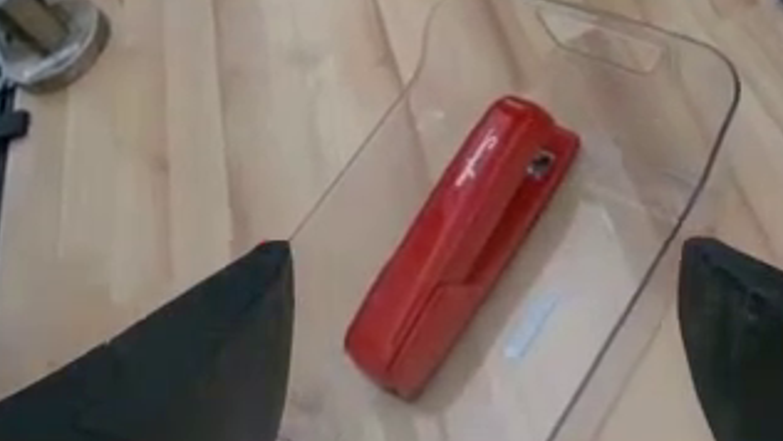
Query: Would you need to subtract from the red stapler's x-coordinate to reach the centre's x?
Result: yes
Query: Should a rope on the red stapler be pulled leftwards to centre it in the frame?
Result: yes
